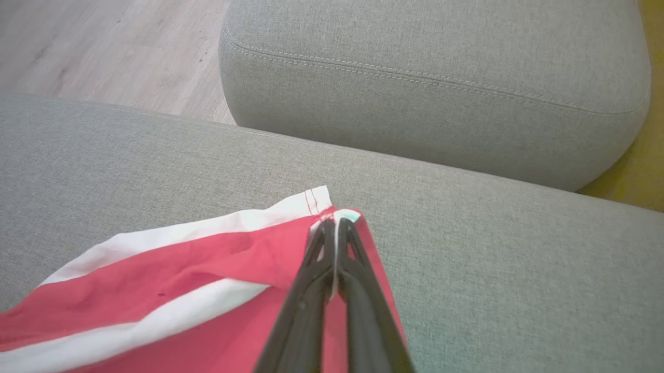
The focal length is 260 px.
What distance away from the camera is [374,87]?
0.300 meters

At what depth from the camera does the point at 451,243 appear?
0.179 m

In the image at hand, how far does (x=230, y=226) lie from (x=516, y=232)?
20.5 centimetres

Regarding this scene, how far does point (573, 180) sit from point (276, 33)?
42.5 cm

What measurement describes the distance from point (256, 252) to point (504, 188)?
19.8 centimetres

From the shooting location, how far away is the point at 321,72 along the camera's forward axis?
1.002 ft

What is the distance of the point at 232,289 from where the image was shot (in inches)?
5.90

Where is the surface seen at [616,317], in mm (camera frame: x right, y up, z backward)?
(184, -72, -156)

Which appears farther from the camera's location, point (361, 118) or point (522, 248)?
point (361, 118)

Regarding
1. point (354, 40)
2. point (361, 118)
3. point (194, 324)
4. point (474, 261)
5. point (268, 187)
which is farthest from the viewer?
point (361, 118)

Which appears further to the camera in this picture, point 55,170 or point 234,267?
point 55,170

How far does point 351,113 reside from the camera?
0.328m

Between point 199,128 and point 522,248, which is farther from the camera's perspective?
point 199,128

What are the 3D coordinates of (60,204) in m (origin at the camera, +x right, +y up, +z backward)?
(-0.227, 0.002, -0.204)

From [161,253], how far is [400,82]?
0.286 meters

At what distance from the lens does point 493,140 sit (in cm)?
30.6

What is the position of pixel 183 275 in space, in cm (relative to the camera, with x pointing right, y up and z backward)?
(-9.1, -4.2, -15.4)

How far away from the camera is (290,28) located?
301mm

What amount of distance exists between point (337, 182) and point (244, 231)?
0.081 m

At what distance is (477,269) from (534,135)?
8.73 inches

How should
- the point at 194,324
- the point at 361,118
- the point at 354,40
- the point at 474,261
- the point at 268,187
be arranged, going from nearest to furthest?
1. the point at 194,324
2. the point at 474,261
3. the point at 268,187
4. the point at 354,40
5. the point at 361,118

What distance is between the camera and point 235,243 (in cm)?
16.9

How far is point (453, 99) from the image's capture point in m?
0.288
